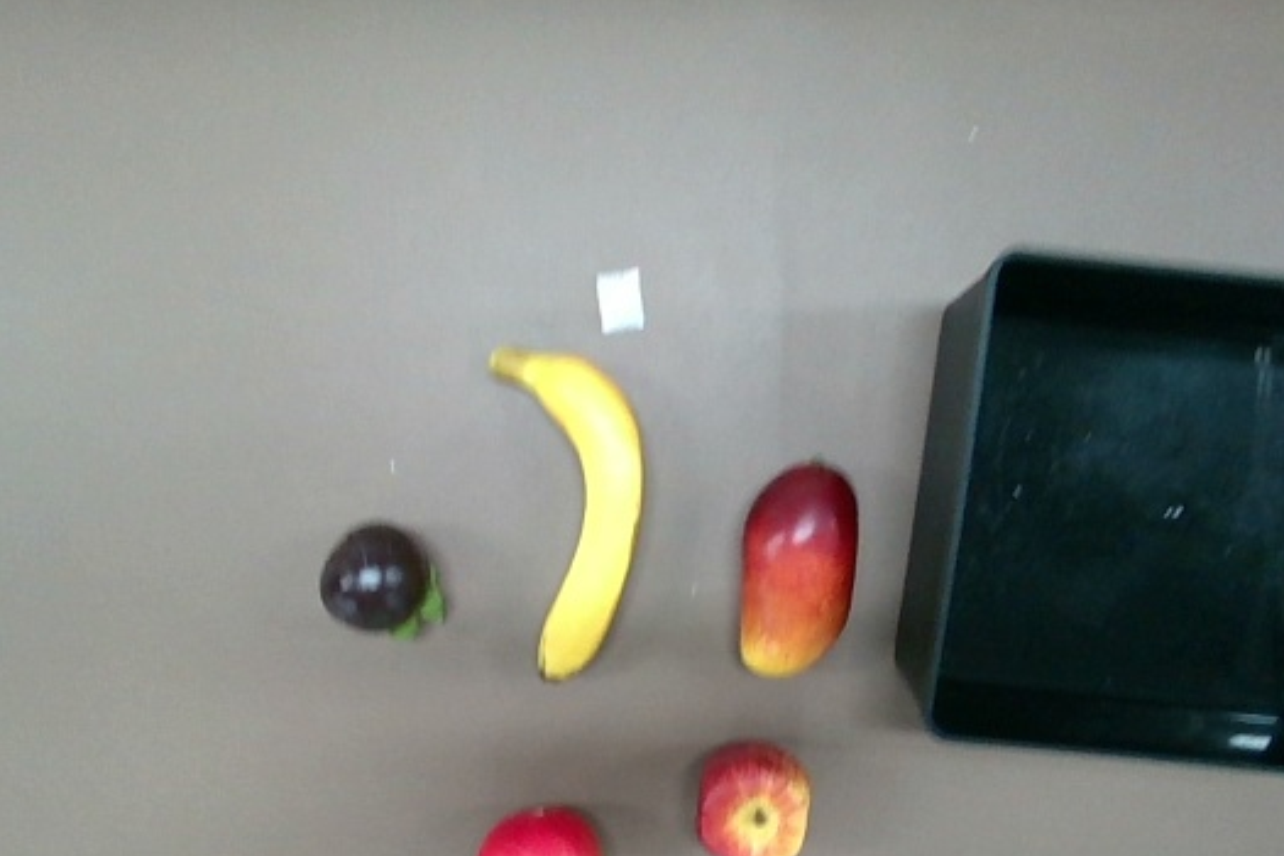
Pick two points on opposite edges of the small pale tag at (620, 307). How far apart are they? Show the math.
Physical span ≈ 3.4 cm
Edge pixels: (616, 271), (623, 332)
Span in the image = √((623 − 616)² + (332 − 271)²) = 61 px
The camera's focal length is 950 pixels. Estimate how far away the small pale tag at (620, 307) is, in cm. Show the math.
Distance from the camera = focal length × physical span ÷ span in the image = 950 × 3.4 ÷ 61 = 53.0 cm
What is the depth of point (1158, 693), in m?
0.567
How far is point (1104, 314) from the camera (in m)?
0.525
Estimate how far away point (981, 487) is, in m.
0.550
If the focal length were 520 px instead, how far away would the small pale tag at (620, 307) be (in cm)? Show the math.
Distance from the camera = focal length × physical span ÷ span in the image = 520 × 3.4 ÷ 61 = 29.0 cm
